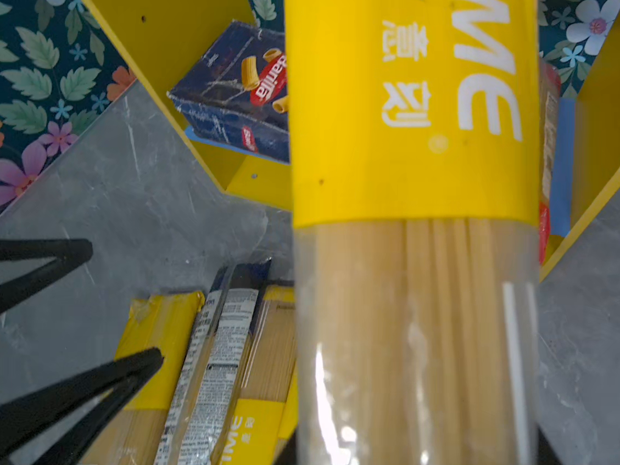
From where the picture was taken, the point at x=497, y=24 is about 72 millimetres away.
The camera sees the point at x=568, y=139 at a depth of 394 millimetres.
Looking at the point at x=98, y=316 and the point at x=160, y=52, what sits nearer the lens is the point at x=160, y=52.
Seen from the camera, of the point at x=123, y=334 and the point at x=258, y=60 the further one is the point at x=123, y=334.
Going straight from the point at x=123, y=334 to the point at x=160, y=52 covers 326 millimetres.
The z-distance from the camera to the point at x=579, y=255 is 469 millimetres.
